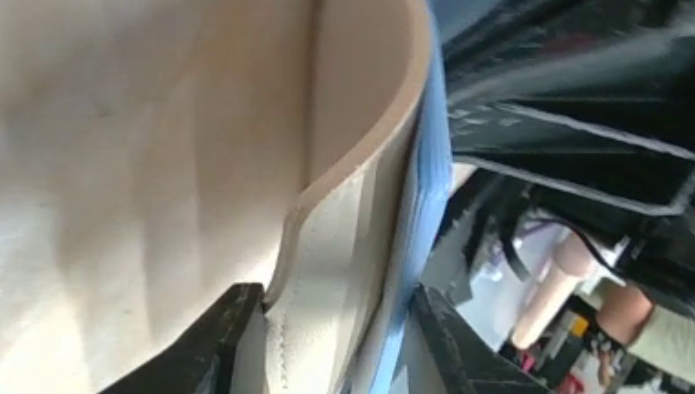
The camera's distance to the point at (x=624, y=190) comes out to 20 cm.
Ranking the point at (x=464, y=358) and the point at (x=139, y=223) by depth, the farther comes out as the point at (x=139, y=223).
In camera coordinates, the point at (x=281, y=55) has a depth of 17 cm.
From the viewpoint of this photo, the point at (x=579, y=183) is 20 cm away.
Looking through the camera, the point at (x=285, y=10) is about 16 cm away.
